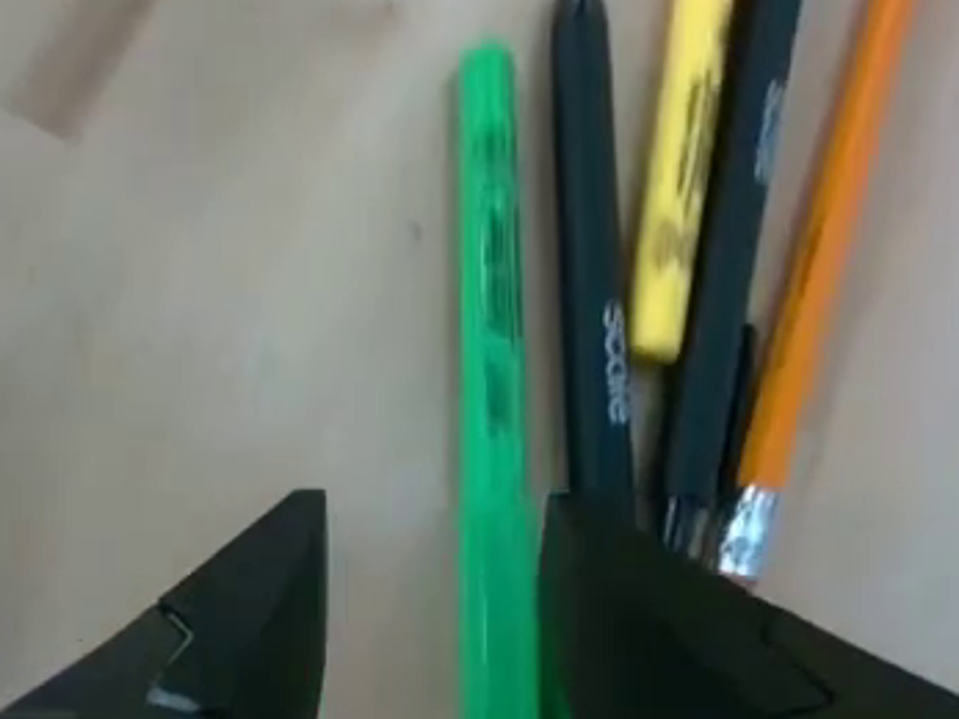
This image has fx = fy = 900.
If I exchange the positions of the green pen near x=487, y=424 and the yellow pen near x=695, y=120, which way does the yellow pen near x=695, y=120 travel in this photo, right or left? left
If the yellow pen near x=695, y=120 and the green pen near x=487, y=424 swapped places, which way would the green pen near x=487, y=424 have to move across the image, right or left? right
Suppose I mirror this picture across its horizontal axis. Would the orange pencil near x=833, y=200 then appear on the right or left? right
